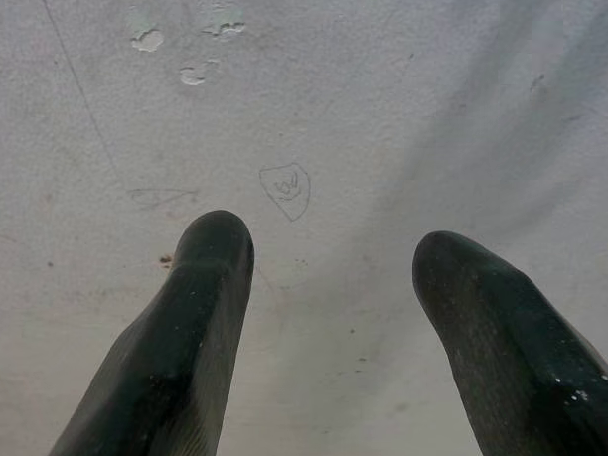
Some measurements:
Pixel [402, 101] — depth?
21.5 centimeters
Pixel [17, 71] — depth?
21.6 centimeters
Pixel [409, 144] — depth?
23.0 centimeters
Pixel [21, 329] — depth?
36.0 centimeters
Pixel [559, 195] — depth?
24.5 centimeters
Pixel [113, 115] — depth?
22.8 centimeters
